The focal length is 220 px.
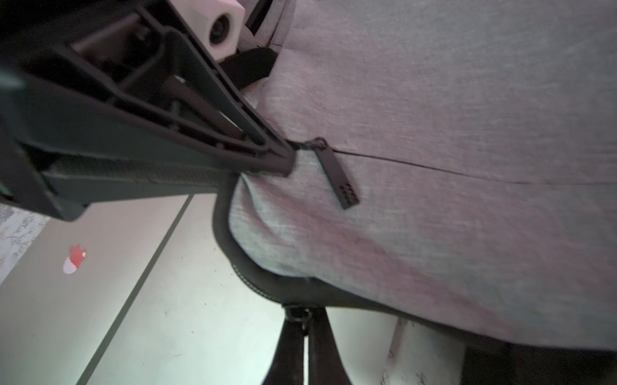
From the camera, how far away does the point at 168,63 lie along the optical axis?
0.09 metres

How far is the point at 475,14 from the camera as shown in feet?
0.44

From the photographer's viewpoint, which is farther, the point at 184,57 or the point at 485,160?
the point at 485,160

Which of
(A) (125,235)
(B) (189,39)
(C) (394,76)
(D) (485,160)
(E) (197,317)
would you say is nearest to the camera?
(B) (189,39)

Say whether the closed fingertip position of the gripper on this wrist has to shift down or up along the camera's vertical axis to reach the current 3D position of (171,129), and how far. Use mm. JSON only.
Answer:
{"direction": "up", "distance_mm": 69}

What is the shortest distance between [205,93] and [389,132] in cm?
8.6

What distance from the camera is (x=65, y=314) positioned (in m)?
0.22

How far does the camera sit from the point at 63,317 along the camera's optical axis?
0.22 m

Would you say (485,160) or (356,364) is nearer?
(485,160)

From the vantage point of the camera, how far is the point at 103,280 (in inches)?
8.90

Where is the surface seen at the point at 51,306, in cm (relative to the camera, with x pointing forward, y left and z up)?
(23.3, 27.3, -11.9)

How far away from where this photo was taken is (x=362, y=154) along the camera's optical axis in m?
0.10

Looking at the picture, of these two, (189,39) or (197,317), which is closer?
(189,39)

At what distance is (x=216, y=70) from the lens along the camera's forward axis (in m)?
0.08

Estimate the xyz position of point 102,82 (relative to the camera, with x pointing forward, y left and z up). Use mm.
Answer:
(62, 58, 29)

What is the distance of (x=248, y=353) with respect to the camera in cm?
16.4

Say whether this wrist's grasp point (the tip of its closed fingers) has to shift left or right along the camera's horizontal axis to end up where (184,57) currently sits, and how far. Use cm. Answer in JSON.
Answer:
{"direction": "left", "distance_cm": 4.8}

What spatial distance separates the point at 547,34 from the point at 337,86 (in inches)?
4.76

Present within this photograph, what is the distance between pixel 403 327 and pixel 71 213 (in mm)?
186

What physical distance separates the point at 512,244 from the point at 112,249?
1.100ft

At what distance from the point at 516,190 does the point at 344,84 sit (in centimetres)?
9.6

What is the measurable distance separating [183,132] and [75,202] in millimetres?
55

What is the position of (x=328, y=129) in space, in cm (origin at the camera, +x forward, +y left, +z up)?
(10.4, -1.1, 2.7)

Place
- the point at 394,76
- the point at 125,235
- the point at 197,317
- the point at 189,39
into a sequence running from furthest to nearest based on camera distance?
the point at 125,235
the point at 197,317
the point at 394,76
the point at 189,39

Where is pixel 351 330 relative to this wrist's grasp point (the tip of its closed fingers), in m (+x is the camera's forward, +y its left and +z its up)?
(0.056, -0.032, -0.042)

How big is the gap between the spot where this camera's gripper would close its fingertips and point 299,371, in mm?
35

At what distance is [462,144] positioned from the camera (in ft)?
0.36
